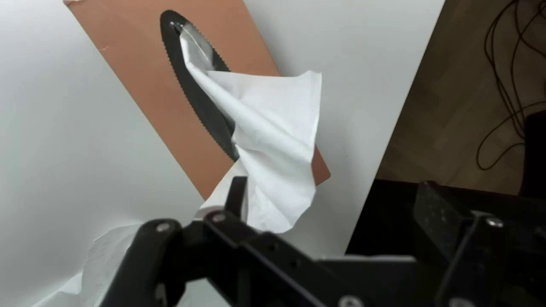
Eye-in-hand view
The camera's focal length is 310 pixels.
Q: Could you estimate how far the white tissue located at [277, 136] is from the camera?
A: 17.9cm
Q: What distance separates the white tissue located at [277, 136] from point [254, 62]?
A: 10.0cm
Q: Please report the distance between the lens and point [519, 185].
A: 152.7cm
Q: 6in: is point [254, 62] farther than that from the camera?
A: yep
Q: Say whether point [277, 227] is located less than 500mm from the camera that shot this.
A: yep
